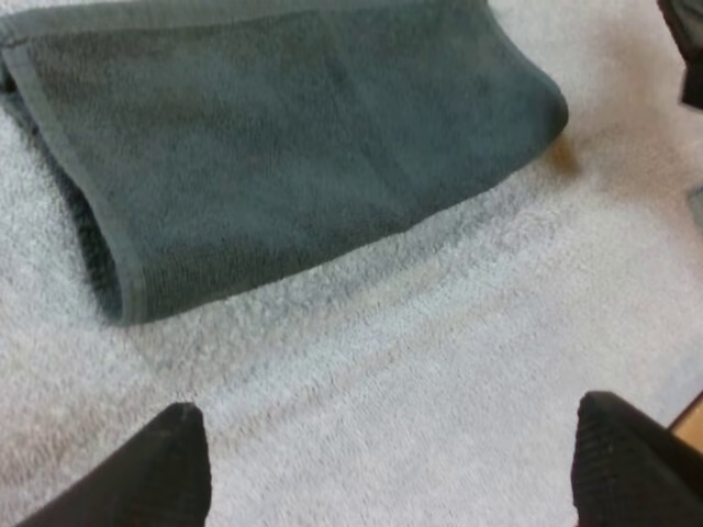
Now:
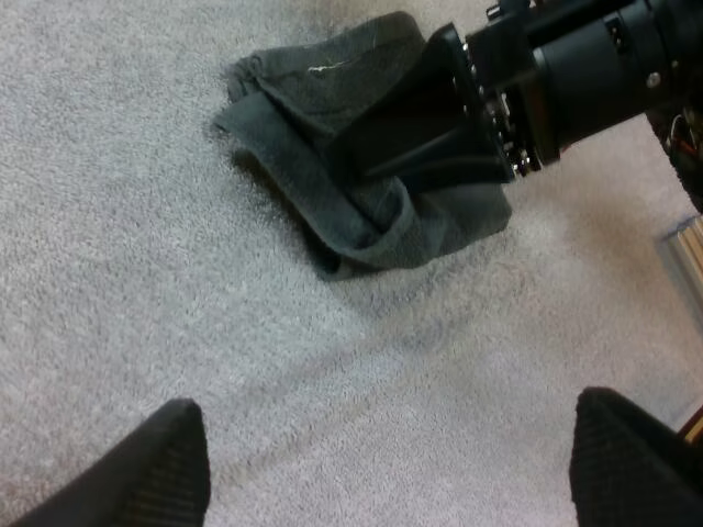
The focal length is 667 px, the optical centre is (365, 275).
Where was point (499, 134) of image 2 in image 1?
moved
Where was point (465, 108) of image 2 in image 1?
moved
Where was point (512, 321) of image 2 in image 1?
[540, 274]
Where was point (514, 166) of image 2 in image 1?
moved
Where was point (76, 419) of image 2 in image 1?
[91, 368]
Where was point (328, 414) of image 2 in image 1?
[351, 367]
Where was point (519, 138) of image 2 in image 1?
moved
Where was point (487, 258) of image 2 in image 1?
[516, 208]
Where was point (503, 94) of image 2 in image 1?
moved
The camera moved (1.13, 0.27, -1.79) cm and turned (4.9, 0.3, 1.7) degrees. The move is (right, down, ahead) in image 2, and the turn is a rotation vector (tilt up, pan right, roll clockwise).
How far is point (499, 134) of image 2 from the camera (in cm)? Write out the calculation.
In image 1: it moved, so can't triangulate
Depth by eye ≈ 27.4 cm
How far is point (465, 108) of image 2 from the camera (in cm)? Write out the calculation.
In image 1: it moved, so can't triangulate
Depth by eye ≈ 26.6 cm
